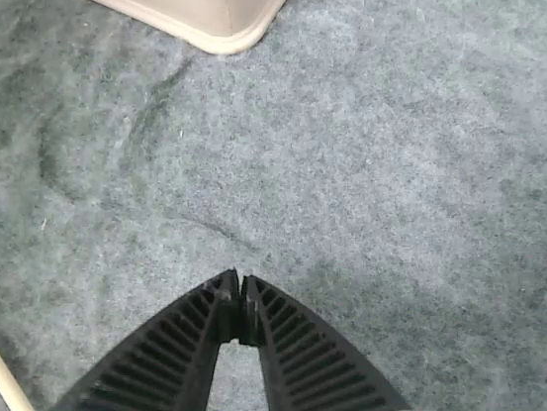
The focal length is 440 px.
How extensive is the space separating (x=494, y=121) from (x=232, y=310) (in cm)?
13.1

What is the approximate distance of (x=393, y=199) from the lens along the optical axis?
0.556ft

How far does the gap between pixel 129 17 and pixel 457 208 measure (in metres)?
0.163

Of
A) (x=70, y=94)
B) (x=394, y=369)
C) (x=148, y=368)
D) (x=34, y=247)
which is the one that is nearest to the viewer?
(x=148, y=368)

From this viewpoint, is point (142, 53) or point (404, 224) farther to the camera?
point (142, 53)

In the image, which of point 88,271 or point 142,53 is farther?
point 142,53

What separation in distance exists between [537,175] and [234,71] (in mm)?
127

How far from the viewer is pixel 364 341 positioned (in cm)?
15.2

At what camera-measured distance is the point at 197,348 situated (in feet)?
0.313

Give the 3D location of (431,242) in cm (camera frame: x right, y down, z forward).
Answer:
(5.8, 1.3, 16.3)

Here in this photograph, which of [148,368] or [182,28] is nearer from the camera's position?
[148,368]

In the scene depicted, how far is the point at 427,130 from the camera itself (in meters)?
0.179

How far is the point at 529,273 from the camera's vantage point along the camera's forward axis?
15.7 centimetres

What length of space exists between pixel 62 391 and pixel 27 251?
54 millimetres

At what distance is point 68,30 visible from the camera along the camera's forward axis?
0.668ft

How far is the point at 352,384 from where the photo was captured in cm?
8.6

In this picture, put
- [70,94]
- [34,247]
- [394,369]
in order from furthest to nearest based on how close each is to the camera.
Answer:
[70,94]
[34,247]
[394,369]

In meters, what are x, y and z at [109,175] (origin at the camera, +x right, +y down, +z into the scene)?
(-0.065, -0.012, 0.178)

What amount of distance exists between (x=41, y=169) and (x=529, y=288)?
0.189 metres

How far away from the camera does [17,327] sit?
0.159 m

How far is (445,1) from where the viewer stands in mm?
198

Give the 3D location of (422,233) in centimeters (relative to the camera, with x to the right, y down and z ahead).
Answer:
(5.5, 1.0, 16.5)

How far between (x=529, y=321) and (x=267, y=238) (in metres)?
0.094
